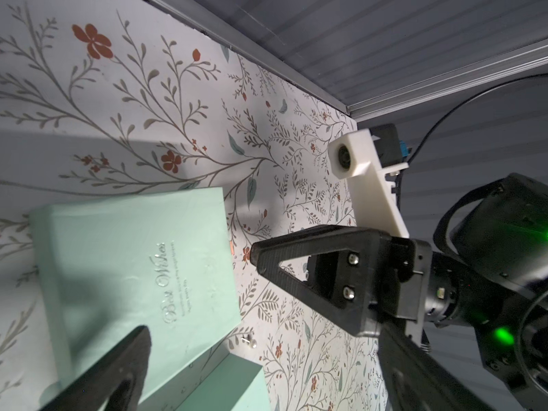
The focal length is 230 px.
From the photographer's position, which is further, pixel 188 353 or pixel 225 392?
pixel 225 392

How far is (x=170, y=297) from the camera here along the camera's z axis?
0.388 ft

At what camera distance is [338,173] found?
193 mm

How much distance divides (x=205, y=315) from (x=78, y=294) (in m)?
0.066

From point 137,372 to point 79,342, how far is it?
0.027 metres

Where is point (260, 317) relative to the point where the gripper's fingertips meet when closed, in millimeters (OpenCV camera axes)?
(-10, 56, 139)

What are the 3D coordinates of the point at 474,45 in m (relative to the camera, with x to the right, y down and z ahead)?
(0.348, -0.263, 0.422)

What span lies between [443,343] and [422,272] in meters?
0.662

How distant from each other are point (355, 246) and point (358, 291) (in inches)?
1.05

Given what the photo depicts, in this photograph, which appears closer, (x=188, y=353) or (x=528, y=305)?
(x=188, y=353)

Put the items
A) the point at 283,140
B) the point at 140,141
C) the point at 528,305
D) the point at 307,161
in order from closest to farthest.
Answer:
the point at 140,141, the point at 528,305, the point at 283,140, the point at 307,161

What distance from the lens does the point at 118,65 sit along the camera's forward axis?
0.462 feet

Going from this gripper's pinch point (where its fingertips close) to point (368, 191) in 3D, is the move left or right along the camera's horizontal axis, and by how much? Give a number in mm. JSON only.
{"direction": "right", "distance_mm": 78}

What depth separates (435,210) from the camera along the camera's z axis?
59.8 cm

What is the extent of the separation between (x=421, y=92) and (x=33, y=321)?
72.6 centimetres

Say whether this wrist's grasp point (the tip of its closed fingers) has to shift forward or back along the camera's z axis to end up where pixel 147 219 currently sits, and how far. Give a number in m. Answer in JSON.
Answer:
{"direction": "forward", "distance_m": 0.018}

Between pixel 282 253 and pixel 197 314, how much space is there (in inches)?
2.43

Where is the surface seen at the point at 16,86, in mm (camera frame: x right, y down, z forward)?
(-122, -53, 102)

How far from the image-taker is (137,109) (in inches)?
5.86

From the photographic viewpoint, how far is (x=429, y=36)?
366mm

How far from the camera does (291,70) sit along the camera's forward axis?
1.243 feet

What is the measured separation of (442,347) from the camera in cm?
62.5

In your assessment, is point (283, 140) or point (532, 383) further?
point (283, 140)

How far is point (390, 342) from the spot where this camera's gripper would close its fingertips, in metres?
0.049

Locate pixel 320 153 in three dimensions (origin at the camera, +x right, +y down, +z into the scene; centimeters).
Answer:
(8.0, -8.5, 40.5)

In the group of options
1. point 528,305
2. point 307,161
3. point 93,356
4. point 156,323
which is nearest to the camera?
point 93,356

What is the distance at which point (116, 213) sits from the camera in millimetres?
101
